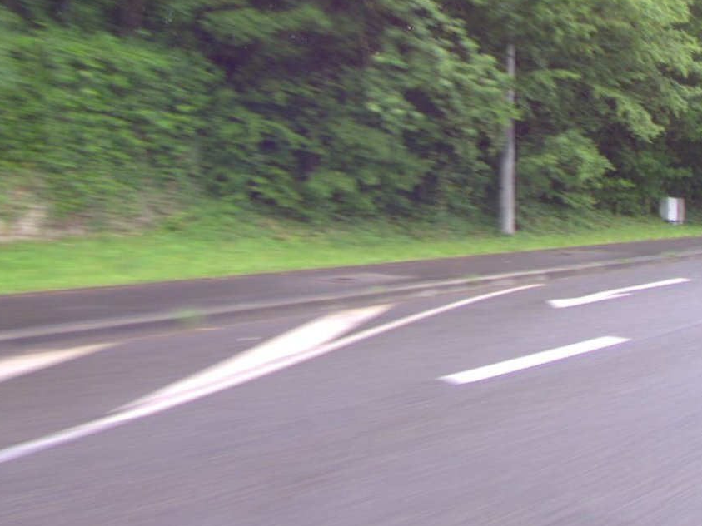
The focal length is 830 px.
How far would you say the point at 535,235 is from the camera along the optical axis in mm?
22343

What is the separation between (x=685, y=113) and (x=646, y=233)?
6460mm

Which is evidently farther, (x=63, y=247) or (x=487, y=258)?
(x=487, y=258)

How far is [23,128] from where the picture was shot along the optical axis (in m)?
14.8

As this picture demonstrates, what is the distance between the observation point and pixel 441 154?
71.2 feet

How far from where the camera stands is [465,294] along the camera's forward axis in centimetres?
1214

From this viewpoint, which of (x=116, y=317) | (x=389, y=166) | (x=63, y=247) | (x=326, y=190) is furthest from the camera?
(x=389, y=166)

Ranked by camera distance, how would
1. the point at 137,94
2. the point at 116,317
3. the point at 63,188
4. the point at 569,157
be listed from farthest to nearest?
the point at 569,157
the point at 137,94
the point at 63,188
the point at 116,317

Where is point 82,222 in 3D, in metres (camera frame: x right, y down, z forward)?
(-5.37, -0.76, 16.06)

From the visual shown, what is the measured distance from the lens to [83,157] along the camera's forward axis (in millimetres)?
15802

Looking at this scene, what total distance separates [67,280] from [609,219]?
2090cm

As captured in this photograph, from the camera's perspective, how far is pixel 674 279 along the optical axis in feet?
47.7

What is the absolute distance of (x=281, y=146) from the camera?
1888 centimetres

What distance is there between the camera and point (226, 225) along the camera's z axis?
1709cm

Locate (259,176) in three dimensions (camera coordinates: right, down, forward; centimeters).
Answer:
(-202, -182, 1793)

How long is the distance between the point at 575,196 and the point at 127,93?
1564 cm

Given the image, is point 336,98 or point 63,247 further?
point 336,98

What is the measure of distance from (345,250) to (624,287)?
545 centimetres

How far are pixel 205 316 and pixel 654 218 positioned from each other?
24.1 m

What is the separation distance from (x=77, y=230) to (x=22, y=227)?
3.90 ft

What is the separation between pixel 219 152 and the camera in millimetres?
18075

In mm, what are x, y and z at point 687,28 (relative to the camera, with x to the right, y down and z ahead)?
(10717, -7283, 27528)

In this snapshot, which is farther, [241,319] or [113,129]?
[113,129]
